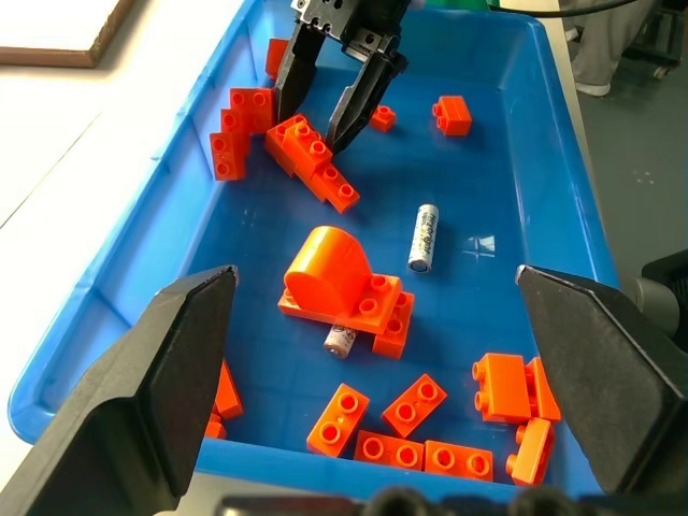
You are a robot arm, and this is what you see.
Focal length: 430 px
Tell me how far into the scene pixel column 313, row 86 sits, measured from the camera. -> 34.2 cm
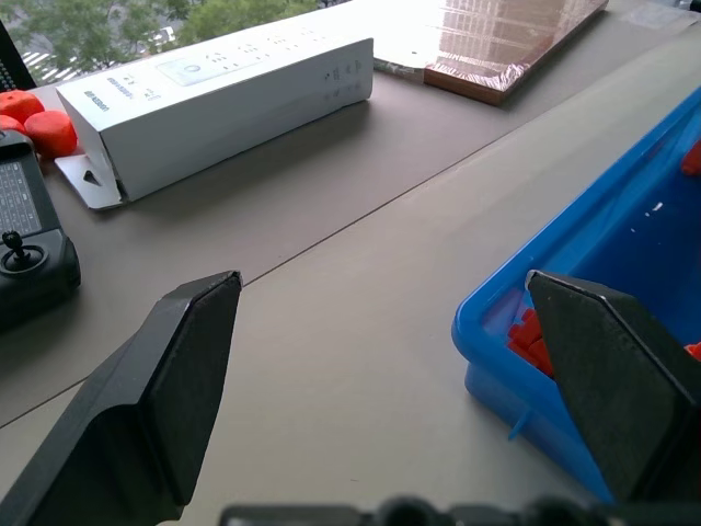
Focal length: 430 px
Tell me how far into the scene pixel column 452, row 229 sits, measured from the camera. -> 29.8 cm
